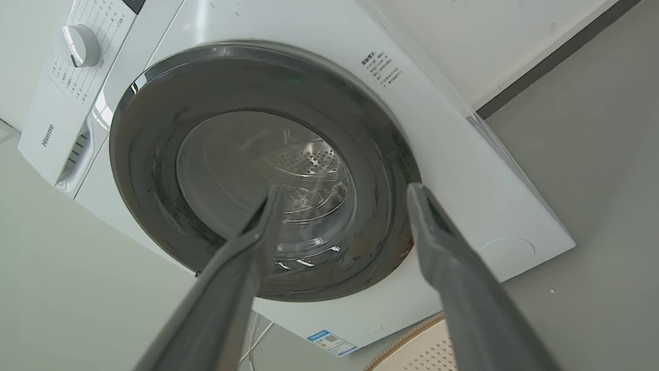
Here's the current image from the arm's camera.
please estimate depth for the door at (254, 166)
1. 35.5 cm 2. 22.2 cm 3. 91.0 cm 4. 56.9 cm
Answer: 4. 56.9 cm
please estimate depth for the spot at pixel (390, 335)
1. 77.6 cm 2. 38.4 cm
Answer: 1. 77.6 cm
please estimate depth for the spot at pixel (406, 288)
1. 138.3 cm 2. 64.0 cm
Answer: 2. 64.0 cm
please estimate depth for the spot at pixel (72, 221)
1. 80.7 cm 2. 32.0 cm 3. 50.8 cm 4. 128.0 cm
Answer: 4. 128.0 cm
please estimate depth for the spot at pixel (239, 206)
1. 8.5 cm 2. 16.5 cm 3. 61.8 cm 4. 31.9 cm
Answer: 3. 61.8 cm
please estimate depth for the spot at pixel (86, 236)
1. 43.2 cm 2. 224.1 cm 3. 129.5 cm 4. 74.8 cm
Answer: 3. 129.5 cm
